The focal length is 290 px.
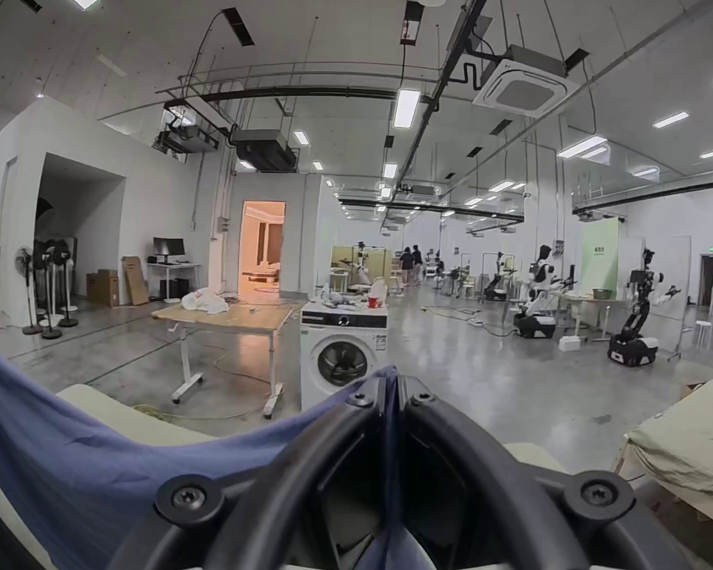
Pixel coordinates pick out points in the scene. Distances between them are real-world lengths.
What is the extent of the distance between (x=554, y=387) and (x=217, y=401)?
3170mm

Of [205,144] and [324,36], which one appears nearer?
[324,36]

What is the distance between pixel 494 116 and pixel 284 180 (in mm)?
5957

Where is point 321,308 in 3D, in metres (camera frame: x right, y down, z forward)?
(-0.249, 0.166, 1.998)

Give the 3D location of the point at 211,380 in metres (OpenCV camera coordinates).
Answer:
(-1.391, 0.919, 2.434)

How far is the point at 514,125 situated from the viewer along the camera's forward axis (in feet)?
21.131

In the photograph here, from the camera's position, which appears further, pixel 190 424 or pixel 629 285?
pixel 629 285

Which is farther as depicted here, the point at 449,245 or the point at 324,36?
the point at 449,245

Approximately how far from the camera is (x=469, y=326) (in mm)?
5078

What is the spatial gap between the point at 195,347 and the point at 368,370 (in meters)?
2.451

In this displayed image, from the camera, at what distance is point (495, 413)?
206.3cm

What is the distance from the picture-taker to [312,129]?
8.140 m

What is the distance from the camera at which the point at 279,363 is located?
10.242 ft

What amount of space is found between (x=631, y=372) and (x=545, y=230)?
453.2cm

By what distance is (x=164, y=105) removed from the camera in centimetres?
390.6

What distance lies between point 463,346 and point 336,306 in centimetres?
262.1

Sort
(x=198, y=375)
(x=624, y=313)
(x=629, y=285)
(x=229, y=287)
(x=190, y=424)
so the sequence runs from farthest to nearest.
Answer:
(x=229, y=287), (x=624, y=313), (x=629, y=285), (x=198, y=375), (x=190, y=424)

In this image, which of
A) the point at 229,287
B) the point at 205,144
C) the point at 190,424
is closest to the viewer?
the point at 190,424

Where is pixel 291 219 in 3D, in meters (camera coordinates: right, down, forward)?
(-1.638, -1.584, 6.817)

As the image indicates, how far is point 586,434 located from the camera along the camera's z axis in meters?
1.482

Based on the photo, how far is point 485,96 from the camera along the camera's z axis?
2.754 meters

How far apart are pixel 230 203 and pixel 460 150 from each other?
24.322 feet

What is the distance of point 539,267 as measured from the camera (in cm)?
404.6
